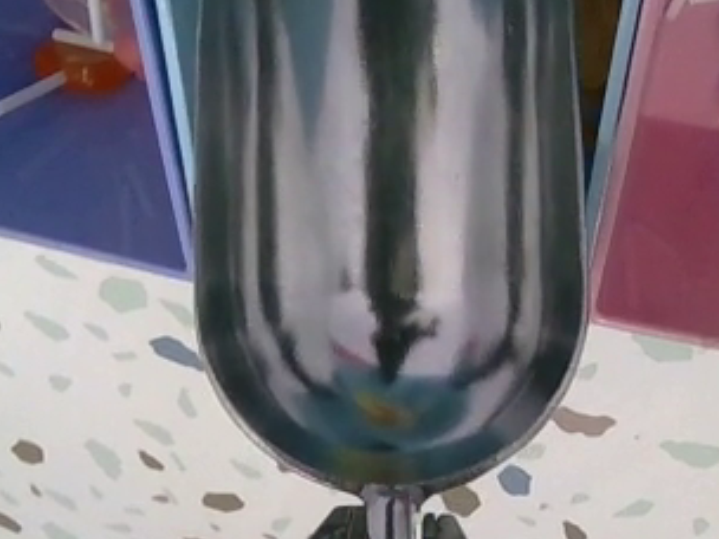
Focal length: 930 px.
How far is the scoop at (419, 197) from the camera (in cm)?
12.4
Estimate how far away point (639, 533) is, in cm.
31.7
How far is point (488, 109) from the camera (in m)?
0.116
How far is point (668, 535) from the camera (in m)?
0.314
